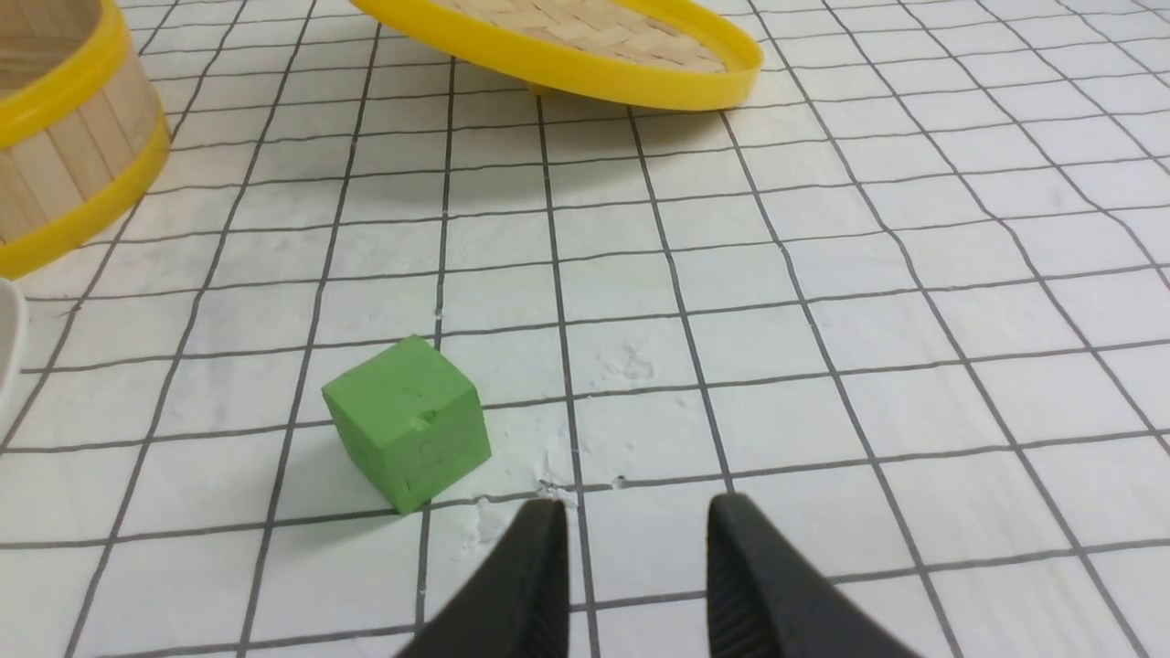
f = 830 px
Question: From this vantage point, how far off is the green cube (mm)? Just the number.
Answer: 240

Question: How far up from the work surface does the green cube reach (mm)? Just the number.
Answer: 34

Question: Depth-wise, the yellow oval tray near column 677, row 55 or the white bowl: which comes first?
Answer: white bowl

